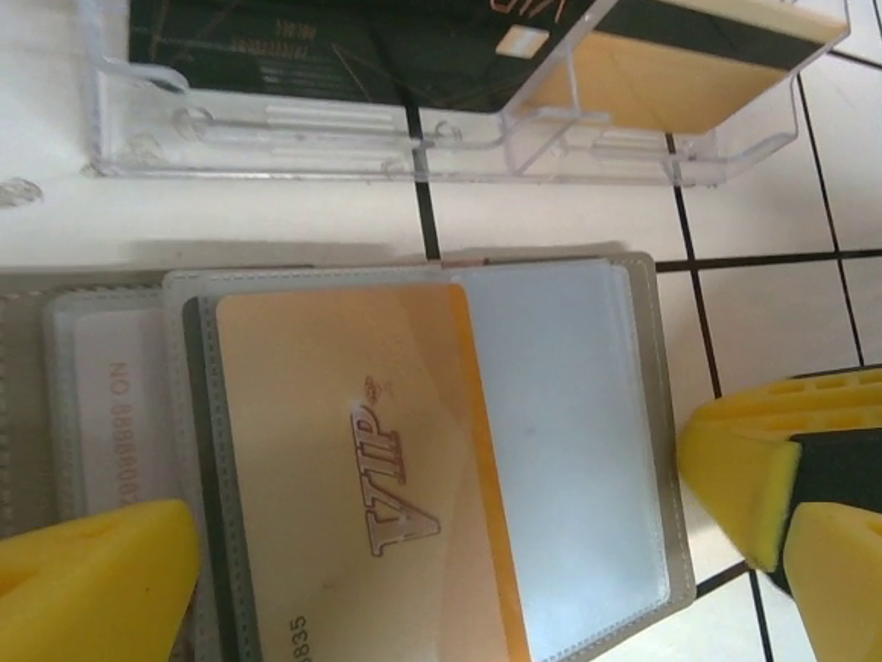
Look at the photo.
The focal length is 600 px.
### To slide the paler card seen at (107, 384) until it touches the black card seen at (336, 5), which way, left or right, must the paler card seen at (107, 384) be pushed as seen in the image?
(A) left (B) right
(B) right

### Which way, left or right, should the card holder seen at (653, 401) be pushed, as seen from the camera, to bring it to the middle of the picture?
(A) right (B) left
(B) left

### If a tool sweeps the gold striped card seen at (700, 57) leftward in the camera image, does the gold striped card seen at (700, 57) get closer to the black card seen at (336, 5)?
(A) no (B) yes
(B) yes

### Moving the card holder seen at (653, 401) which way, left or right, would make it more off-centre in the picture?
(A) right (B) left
(A) right

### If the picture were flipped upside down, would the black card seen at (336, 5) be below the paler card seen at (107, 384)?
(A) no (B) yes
(B) yes

